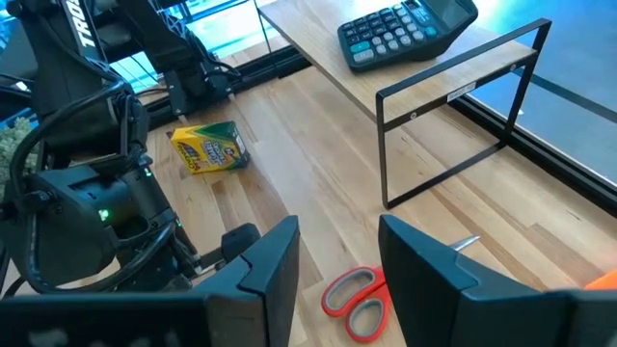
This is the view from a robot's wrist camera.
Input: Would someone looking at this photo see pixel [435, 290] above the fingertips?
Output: No.
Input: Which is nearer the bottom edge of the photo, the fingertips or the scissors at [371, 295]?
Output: The scissors at [371, 295] is closer to the bottom edge than the fingertips.
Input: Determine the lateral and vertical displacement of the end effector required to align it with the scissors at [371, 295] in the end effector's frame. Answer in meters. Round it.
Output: It's 0.05 meters right and 0.18 meters down.
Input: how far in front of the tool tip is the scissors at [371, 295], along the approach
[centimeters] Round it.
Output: About 17 centimeters along the axis.
